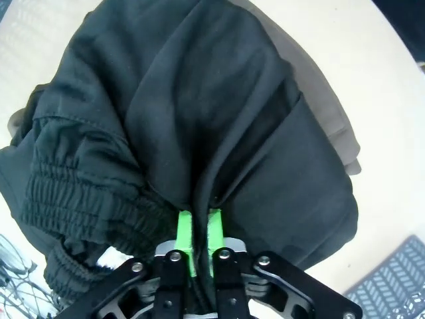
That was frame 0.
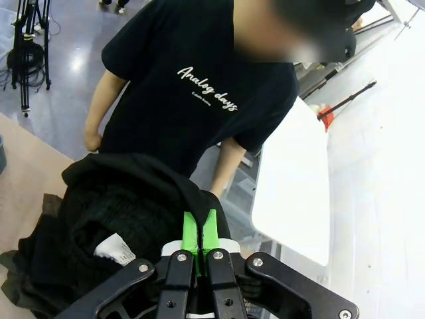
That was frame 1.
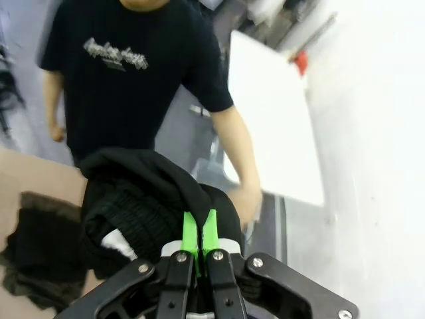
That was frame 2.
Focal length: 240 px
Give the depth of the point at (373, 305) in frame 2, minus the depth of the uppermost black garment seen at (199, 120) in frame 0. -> 89.8 centimetres
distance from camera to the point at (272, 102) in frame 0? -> 13.2 centimetres
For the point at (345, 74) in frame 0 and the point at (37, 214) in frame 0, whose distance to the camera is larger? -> the point at (345, 74) in frame 0
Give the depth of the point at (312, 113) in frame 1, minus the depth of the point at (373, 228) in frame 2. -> 49.4 centimetres
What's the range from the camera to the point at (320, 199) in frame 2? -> 115.6 centimetres
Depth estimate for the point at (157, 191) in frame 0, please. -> 13.2 centimetres
